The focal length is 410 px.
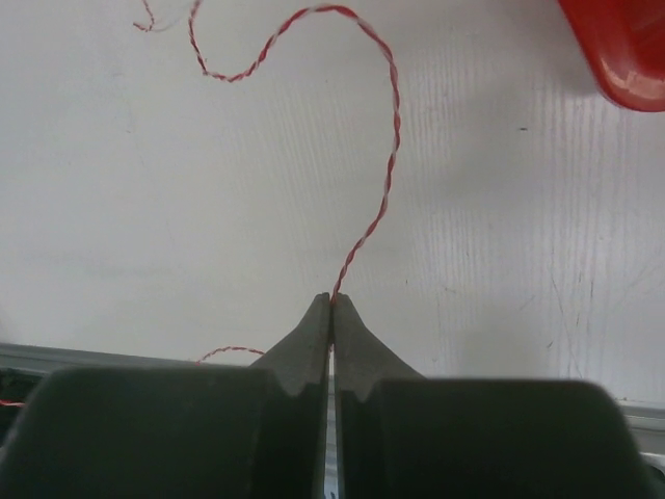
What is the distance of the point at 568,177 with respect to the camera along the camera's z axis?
0.227m

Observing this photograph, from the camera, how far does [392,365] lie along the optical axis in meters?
0.084

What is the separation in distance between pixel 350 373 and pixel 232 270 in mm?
285

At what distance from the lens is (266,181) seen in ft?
0.986

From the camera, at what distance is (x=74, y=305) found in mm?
453

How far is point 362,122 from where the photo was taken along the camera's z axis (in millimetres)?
259

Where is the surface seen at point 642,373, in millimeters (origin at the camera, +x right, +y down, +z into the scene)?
(194, 75, 253)

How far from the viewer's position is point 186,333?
40.0cm

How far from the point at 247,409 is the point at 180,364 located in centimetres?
43.3

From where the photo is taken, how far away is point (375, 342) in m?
0.094

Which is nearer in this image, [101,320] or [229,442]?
[229,442]

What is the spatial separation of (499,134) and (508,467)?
0.235 metres

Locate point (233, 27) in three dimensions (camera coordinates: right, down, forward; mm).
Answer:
(-67, -151, 266)

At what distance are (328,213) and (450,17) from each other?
0.141 metres

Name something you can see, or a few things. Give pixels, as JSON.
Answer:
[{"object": "twisted red-and-white strand", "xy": [390, 167]}]

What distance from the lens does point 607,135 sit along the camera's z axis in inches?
8.39

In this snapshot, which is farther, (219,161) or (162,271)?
(162,271)

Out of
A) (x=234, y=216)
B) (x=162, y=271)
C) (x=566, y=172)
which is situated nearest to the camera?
(x=566, y=172)
